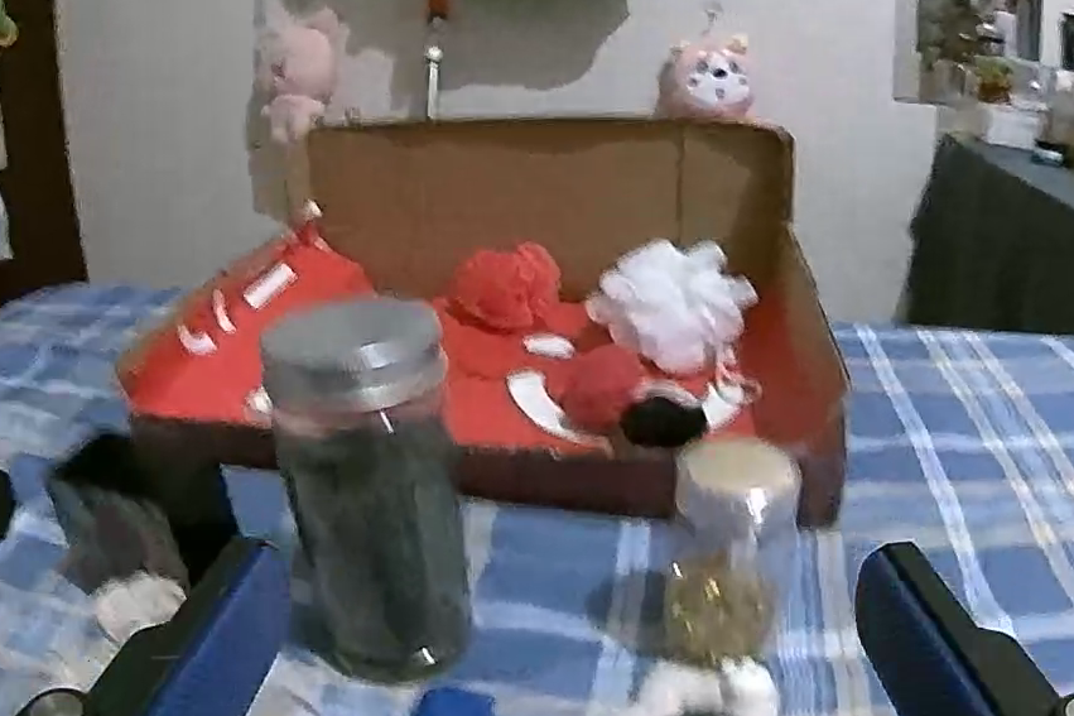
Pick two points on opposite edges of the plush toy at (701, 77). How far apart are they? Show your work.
Physical size: about 15.0 cm
Opposite edges: (661, 77), (750, 77)
Size in pixels = 750 - 661 = 89 px
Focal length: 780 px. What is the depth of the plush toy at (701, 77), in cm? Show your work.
Distance = focal length * physical size / size in pixels = 780 * 15.0 / 89 = 131.5 cm
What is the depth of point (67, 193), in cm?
154.3
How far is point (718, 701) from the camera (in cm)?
23.3
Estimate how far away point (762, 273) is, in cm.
55.3
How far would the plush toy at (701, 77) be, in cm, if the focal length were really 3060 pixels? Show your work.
Distance = focal length * physical size / size in pixels = 3060 * 15.0 / 89 = 515.7 cm
